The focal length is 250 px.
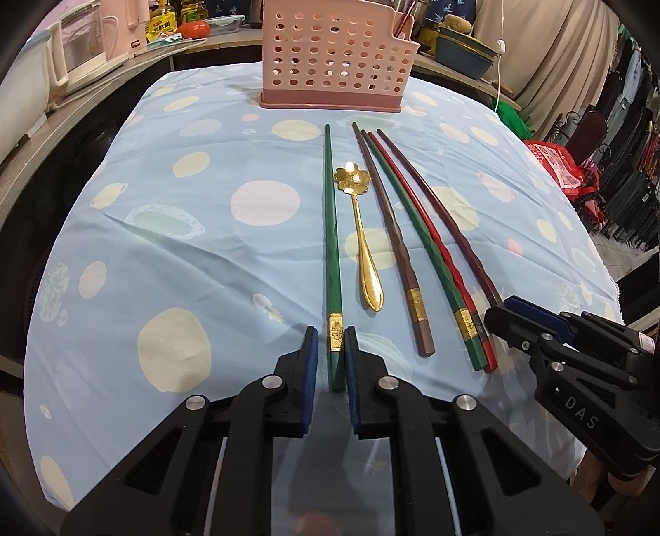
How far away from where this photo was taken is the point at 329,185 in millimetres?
182

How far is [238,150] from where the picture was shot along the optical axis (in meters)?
0.196

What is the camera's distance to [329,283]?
140mm

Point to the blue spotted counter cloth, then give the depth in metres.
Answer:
[206,256], 0.139 metres

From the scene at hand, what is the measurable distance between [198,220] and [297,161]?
0.094 m

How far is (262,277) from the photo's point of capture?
0.138 meters

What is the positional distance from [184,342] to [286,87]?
27.2cm

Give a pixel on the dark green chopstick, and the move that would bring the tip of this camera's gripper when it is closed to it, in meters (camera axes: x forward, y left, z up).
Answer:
(331, 231), offset (0.028, -0.001, 0.057)

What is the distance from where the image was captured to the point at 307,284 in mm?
140

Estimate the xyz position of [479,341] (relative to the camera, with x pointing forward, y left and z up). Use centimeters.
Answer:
(12.9, -8.9, -4.4)

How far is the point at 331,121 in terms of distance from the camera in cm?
24.2

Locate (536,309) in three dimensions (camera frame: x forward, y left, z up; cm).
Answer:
(12.2, -13.3, -2.7)

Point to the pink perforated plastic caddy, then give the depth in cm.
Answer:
(334, 54), 20.3 cm

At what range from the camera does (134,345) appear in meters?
0.104

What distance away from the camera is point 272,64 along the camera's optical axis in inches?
8.07

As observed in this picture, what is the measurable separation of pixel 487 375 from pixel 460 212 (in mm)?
131

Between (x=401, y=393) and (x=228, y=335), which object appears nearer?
(x=401, y=393)

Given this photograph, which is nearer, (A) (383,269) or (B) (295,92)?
(A) (383,269)

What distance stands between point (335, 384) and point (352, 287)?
0.054 metres

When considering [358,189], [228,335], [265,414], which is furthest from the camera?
[358,189]
